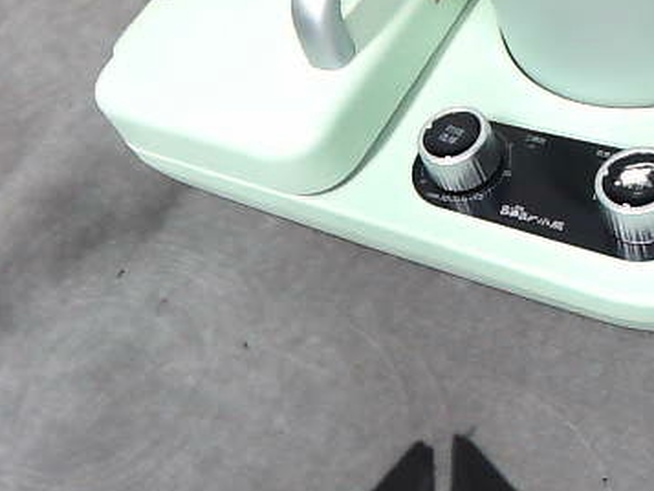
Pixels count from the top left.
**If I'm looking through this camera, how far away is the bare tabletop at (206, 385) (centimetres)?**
43.6 cm

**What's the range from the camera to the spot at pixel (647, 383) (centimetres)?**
33.5 cm

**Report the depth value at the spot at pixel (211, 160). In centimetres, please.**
42.3 cm

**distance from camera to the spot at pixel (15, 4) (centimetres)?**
74.9 cm

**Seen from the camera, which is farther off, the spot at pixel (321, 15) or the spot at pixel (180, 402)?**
the spot at pixel (180, 402)

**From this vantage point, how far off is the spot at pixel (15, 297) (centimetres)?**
53.6 cm

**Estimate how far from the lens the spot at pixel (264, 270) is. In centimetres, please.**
46.4 cm

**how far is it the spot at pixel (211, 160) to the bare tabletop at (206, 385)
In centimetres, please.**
11.5 cm

